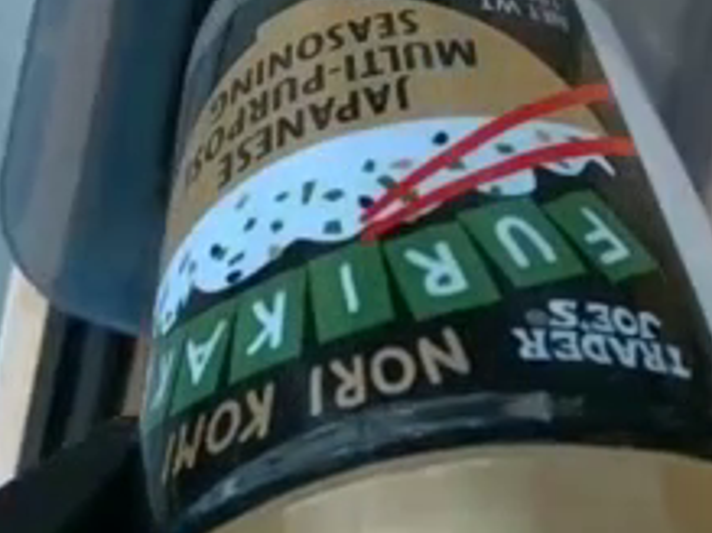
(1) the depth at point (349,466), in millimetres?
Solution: Close to 70 mm.
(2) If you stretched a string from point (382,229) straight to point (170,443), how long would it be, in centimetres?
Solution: 2.4 cm or so.
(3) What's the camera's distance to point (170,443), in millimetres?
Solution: About 85 mm from the camera.
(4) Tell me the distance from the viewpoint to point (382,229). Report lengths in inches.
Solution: That's 3.3 in.
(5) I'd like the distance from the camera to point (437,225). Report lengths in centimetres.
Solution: Close to 8.3 cm.
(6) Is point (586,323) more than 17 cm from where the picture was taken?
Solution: no
